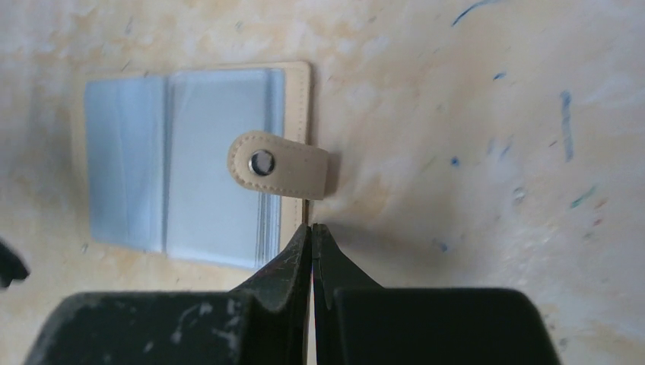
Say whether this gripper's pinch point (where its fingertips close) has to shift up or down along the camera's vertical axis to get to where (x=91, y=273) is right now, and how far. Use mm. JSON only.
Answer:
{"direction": "down", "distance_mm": 39}

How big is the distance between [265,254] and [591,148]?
14.1 cm

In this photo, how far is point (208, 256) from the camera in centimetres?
17.9

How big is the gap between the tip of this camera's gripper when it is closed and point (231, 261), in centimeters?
5.4

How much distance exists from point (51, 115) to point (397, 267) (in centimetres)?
24.9

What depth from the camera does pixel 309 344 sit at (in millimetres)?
158

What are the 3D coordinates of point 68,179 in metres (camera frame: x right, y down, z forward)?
(-0.172, -0.003, 0.220)

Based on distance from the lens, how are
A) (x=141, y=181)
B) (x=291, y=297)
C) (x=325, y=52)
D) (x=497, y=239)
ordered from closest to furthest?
(x=291, y=297), (x=497, y=239), (x=325, y=52), (x=141, y=181)

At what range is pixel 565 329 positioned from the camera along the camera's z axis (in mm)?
119

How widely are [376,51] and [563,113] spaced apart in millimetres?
75

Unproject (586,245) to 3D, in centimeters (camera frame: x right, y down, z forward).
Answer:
(9.4, 2.2, 11.6)

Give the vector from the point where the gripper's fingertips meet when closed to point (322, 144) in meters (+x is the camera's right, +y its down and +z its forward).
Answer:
(0.004, -0.039, 0.002)

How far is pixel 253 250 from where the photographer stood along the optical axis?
6.61 inches

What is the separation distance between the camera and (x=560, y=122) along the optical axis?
4.60 inches

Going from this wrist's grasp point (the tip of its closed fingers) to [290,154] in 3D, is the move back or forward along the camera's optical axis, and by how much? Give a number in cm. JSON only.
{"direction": "back", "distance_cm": 2.3}

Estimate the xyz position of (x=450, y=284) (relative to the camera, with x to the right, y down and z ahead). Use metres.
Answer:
(0.052, 0.040, 0.133)

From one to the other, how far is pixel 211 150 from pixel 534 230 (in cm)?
15.2

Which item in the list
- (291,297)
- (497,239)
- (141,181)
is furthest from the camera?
(141,181)

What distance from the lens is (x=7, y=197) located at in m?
0.248

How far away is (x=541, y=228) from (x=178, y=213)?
17.5 cm

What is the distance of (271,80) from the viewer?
159mm

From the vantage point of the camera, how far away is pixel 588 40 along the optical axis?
4.44 inches

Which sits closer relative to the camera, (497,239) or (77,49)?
(497,239)

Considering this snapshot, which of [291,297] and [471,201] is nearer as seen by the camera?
[291,297]

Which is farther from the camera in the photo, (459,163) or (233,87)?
(233,87)

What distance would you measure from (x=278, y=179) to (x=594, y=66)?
118 mm

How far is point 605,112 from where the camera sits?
0.367 ft
